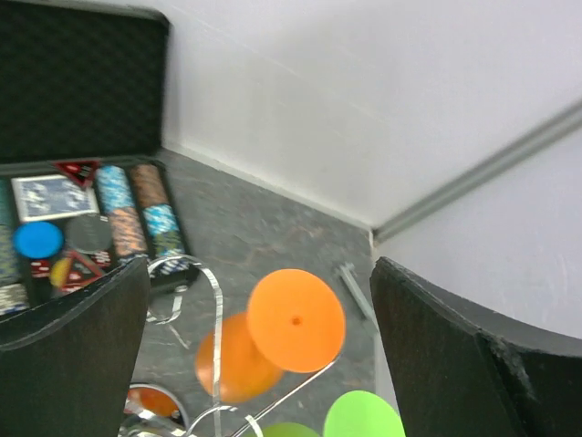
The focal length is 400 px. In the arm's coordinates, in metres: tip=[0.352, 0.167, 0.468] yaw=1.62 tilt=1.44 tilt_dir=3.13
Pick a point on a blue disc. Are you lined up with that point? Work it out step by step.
Blue disc: at (39, 234)
Where the gripper would land if it went straight down: (110, 397)
Error right in the image ≈ -0.128 m
Error up in the image ≈ 0.177 m
Image right, in the arm's axes = (cos(yaw), sin(yaw)) = (cos(1.62), sin(1.62)) = (-0.049, 0.999)
Image up, in the arm's axes = (-sin(yaw), cos(yaw)) = (-0.999, -0.049)
Move = error right · image right + error up · image up = -0.128 · (-0.049, 0.999) + 0.177 · (-0.999, -0.049) = (-0.171, -0.137) m
New position = tip + move = (0.352, 0.167) + (-0.171, -0.137) = (0.181, 0.030) m
Length of the move = √((-0.171)² + (-0.137)²) = 0.219 m
Lined up (within 0.02 m)? 0.219 ≥ 0.02, so no
